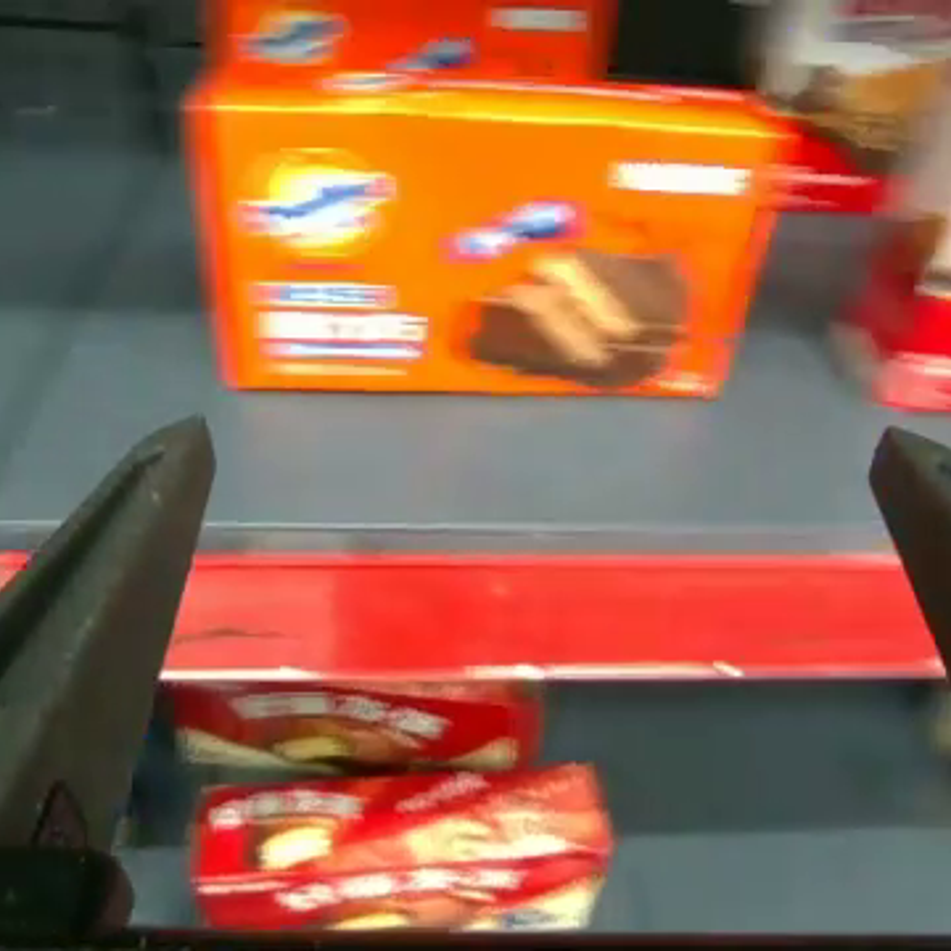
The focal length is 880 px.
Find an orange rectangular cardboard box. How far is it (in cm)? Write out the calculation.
Pixel: (487, 236)
Edge pixels: (202, 227), (764, 238)
Span in the image = √((764 - 202)² + (238 - 227)²) = 562 px
Actual span ≈ 19.1 cm
Depth = focal length × actual span / span in the image = 880 × 19.1 / 562 = 29.9 cm
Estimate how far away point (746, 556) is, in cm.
29.1
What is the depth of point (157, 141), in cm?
47.7
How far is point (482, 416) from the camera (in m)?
0.326
